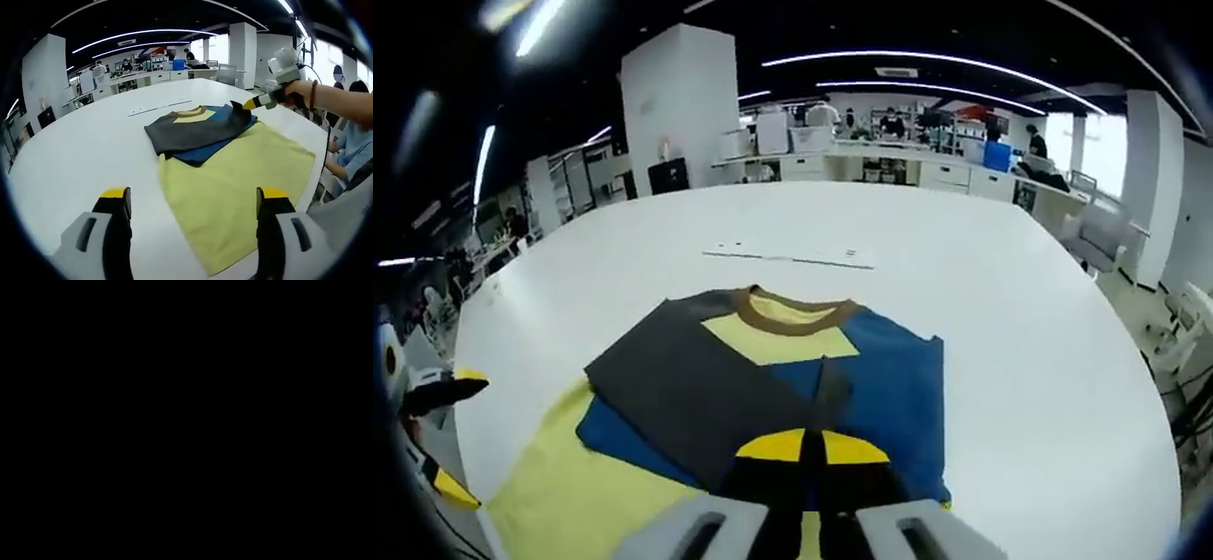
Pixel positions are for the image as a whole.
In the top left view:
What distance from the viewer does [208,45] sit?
16.920 ft

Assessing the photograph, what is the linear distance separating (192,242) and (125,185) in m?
0.15

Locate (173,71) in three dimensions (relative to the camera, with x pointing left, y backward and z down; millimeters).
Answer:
(388, -2210, -1300)

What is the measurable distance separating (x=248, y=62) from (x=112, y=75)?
17.817ft

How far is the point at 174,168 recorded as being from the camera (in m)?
0.23

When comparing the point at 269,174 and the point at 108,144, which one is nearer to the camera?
the point at 269,174

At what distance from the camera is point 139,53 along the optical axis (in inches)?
198.62

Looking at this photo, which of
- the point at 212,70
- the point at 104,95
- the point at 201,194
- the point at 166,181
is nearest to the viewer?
the point at 201,194

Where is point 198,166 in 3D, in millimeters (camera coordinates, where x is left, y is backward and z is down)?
(-12, -232, 57)

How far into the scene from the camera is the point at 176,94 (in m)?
0.65

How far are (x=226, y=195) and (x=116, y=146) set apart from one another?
0.29 metres

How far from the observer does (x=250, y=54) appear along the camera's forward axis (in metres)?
3.37

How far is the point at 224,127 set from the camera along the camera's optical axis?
0.34 m

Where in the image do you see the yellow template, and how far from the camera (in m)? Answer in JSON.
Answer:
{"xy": [233, 187], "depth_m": 0.190}

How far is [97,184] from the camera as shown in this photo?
184mm

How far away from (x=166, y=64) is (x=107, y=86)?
5.048ft

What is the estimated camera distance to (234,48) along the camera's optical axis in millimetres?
3572

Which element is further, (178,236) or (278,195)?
(178,236)
